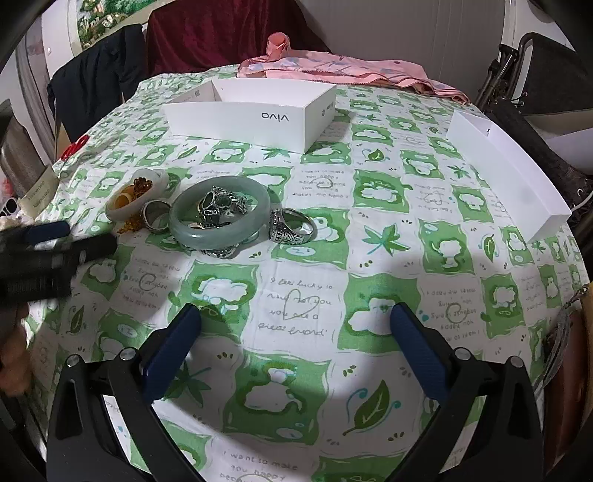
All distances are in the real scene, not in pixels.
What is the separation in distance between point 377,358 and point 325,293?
0.044 meters

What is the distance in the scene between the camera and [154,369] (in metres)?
0.060

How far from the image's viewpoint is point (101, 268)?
126mm

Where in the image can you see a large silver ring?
[292,226]

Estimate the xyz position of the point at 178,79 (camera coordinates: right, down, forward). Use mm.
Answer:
(-317, -446, 445)

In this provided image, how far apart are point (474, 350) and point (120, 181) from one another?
1.099 feet

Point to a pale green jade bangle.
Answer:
(219,217)

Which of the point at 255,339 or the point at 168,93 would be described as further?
the point at 168,93

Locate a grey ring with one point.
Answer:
[155,219]

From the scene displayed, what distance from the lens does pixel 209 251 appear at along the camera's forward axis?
13.3cm

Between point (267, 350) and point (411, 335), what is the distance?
0.067 meters

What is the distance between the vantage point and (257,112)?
0.177m

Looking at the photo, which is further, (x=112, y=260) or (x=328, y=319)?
(x=112, y=260)

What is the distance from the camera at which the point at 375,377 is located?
0.090m

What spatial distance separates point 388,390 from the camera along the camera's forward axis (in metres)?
0.085

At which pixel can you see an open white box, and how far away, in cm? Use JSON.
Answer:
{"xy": [256, 111], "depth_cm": 17.7}

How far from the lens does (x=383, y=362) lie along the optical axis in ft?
0.310

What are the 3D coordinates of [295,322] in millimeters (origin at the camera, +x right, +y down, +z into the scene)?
(1, 40, 110)

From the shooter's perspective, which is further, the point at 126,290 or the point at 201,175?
the point at 201,175

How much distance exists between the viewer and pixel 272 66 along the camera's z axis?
394mm

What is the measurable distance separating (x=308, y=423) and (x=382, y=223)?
0.414 ft

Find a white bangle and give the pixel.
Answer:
[136, 196]

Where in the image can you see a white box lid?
(511, 171)
